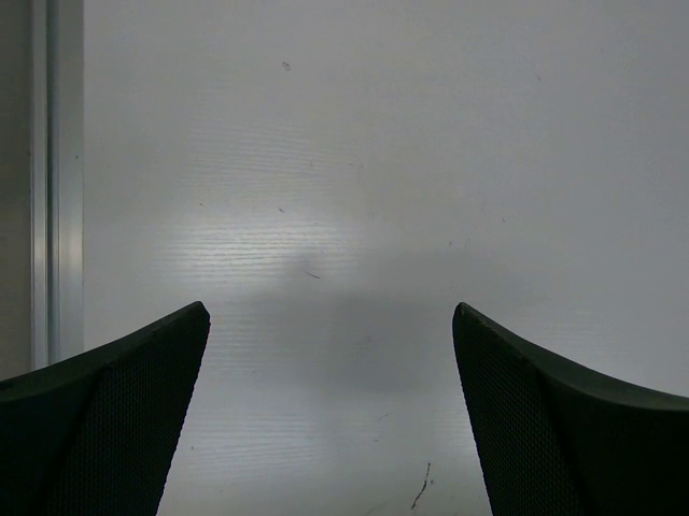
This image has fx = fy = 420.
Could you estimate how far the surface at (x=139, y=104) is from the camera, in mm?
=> 323 mm.
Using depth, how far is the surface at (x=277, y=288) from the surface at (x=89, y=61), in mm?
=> 225 mm.
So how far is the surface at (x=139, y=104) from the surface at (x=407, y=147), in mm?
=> 213 mm.
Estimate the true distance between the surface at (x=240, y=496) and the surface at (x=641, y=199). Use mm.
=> 419 mm.
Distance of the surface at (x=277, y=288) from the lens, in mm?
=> 333 mm.
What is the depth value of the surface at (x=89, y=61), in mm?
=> 320 mm.
